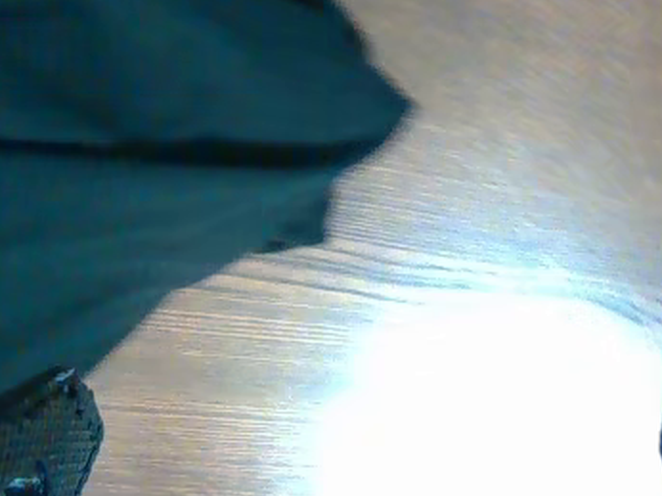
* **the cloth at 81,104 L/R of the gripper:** left
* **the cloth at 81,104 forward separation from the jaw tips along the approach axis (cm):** 14
